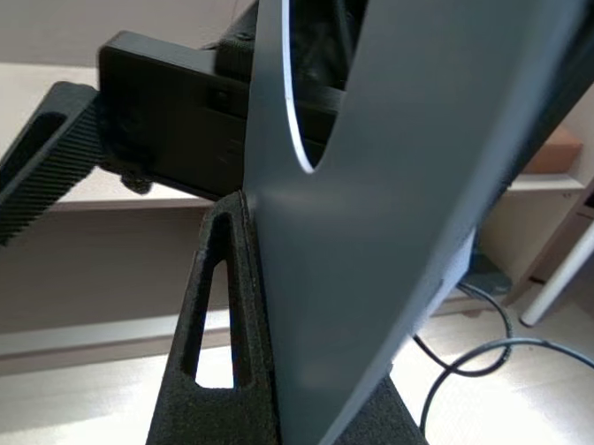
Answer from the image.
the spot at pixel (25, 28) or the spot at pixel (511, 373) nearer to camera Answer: The spot at pixel (25, 28).
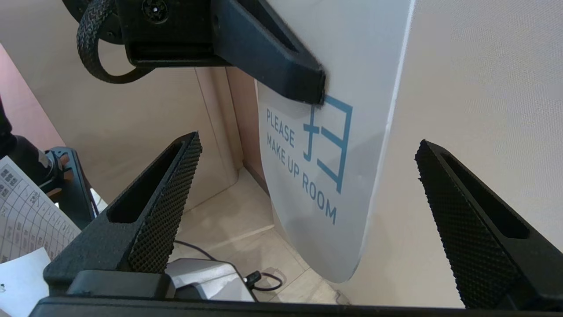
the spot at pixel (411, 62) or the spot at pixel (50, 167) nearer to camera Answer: The spot at pixel (411, 62).
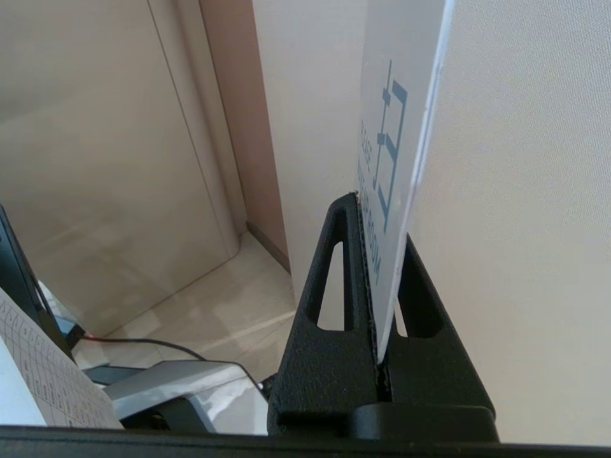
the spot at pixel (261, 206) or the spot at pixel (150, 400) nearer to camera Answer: The spot at pixel (150, 400).
